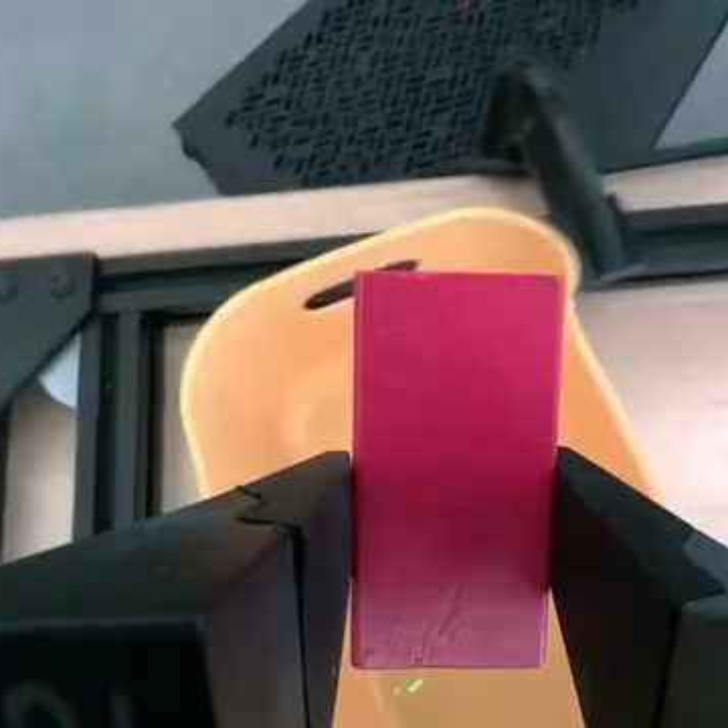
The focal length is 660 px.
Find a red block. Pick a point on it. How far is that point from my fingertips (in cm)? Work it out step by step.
Where the fingertips would meet: at (441, 485), depth ≈ 11.0 cm
Red block: at (458, 330), depth ≈ 9.7 cm
Forward = object depth − fingertip depth = 9.7 − 11.0 = -1.3 cm
Right of the fingertips ≈ 0.1 cm
Down from the fingertips ≈ -2.5 cm
Distance = √(forward² + right² + down²) = √((-1.3)² + 0.1² + (-2.5)²) = 2.8 cm
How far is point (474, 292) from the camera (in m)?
0.097
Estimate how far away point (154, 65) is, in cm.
125.0
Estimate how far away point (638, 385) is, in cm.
21.2
